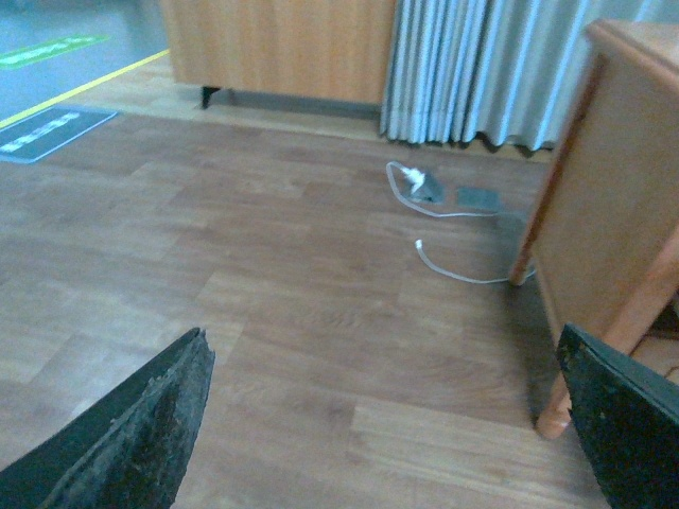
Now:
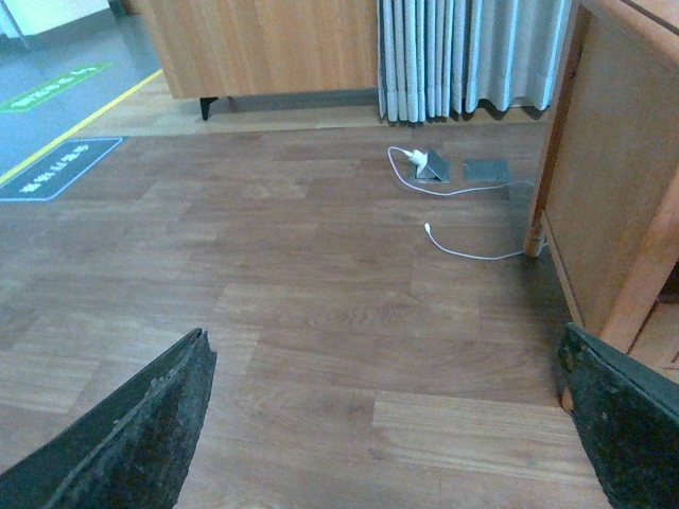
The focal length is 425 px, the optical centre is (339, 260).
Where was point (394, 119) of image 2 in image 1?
[393, 136]
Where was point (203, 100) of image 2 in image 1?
[205, 88]
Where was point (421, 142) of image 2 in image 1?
[418, 163]
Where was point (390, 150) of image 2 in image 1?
[389, 165]
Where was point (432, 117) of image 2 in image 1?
[430, 141]
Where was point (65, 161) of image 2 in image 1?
[51, 126]
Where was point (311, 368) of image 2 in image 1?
[293, 366]
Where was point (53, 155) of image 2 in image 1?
[39, 118]
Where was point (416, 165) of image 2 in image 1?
[411, 184]
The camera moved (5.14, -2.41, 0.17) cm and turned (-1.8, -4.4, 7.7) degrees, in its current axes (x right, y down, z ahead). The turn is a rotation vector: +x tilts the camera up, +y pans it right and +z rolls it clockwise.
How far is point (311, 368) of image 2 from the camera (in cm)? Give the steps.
Same point in image 1: (293, 366)
Lens distortion: small
With the camera's turn undone = (293, 366) rotated by (1.8, 4.4, -7.7) degrees = (339, 355)
Disparity in x = 339 - 311 = 28 px
Pixels from centre = 339 - 339 = 0 px
Depth = (focal length · move right - pixels from centre · move ahead) / disparity = (425 · 5.14 - 0 · 0.17) / 28 = (2184.5 - 0) / 28 = 2184.5 / 28 = 78.0 cm
